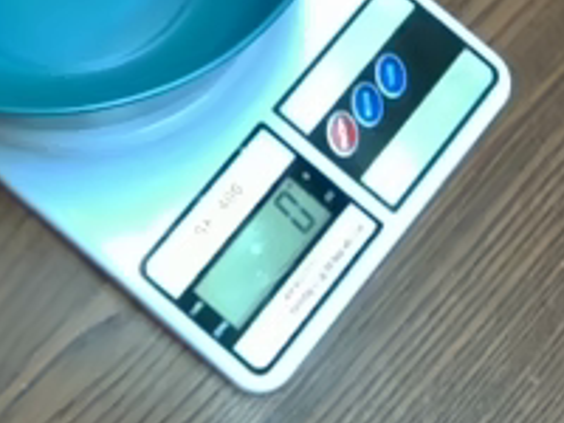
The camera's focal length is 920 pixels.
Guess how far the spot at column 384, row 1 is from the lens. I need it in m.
0.336 meters
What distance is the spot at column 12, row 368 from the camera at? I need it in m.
0.310 meters
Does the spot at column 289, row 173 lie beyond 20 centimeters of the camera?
yes
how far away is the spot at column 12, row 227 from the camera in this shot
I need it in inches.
12.7 inches
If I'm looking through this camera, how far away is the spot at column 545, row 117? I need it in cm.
35.6 centimeters
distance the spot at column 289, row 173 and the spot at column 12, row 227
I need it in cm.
10.0 centimeters
